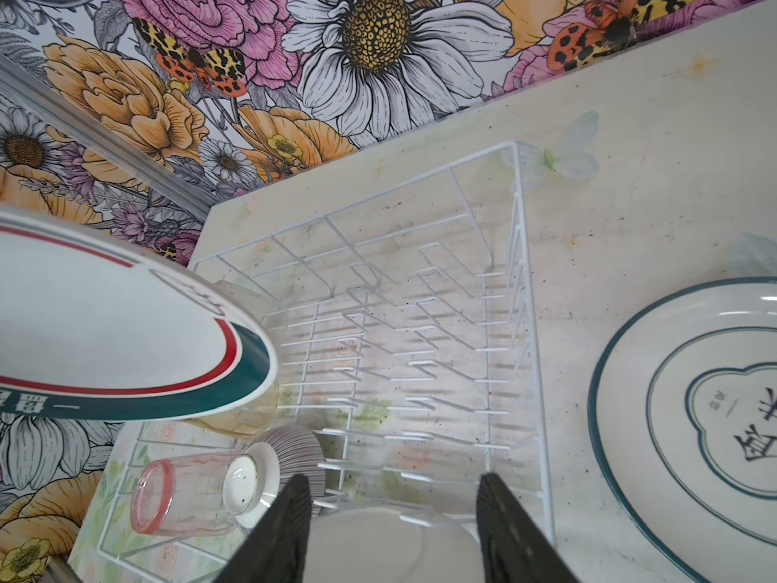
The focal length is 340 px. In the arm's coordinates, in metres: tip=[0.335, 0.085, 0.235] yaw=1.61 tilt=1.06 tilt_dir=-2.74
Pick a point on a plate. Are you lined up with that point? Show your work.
Plate: at (736, 403)
Going straight down, the gripper lands at: (543, 490)
Gap right in the image ~ 0.127 m
Gap up in the image ~ 0.043 m
Image right, in the arm's axes = (cos(yaw), sin(yaw)) = (cos(1.61), sin(1.61)) = (-0.039, 0.999)
Image up, in the arm's axes = (-sin(yaw), cos(yaw)) = (-0.999, -0.039)
Move = gap right * image right + gap up * image up = 0.127 * (-0.039, 0.999) + 0.043 * (-0.999, -0.039) = (-0.048, 0.125) m
Target = tip + move = (0.335, 0.085) + (-0.048, 0.125) = (0.287, 0.210) m
Distance to move = sqrt((-0.048)**2 + 0.125**2) = 0.134 m
Lined up (within 0.02 m)? 0.134 >= 0.02, so no
